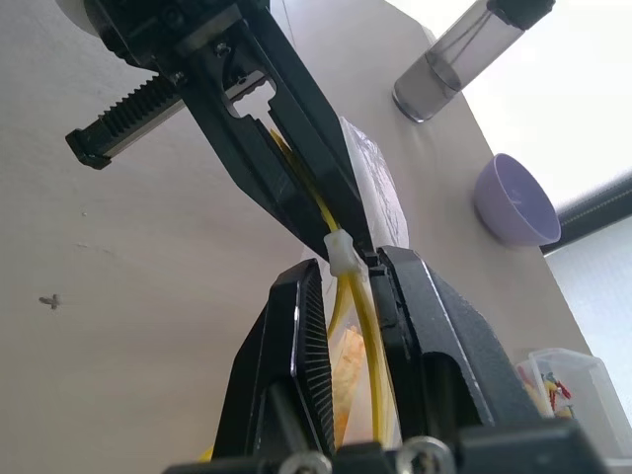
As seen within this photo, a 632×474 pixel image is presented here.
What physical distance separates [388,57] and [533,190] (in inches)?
11.29

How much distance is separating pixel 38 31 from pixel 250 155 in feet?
0.609

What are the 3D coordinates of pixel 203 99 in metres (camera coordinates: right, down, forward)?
(-0.033, -0.041, 0.116)

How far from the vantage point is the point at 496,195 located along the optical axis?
48.0 cm

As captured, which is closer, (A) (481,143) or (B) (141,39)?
(B) (141,39)

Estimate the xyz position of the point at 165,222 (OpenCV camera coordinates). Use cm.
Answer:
(-8.0, -0.8, 21.0)

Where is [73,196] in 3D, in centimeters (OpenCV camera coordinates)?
(-11.5, -2.0, 18.4)

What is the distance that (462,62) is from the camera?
0.456 m

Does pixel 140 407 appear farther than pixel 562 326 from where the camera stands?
No

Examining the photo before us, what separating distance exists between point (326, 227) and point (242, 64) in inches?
2.16

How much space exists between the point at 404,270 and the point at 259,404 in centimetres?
3.7

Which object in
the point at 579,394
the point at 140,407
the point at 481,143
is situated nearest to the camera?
the point at 140,407

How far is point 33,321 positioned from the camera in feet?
0.498

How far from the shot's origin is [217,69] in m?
0.115

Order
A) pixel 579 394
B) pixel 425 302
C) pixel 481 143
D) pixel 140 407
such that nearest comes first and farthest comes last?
pixel 425 302 < pixel 140 407 < pixel 579 394 < pixel 481 143

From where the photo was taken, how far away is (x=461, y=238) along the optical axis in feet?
1.444

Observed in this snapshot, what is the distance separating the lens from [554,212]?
560 millimetres

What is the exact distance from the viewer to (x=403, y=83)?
0.491 metres

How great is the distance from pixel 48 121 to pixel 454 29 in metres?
0.436

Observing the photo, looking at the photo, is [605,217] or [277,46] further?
[605,217]

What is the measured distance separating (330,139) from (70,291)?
5.20 inches

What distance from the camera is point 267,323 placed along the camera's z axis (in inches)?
2.94

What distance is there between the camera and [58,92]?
0.203m
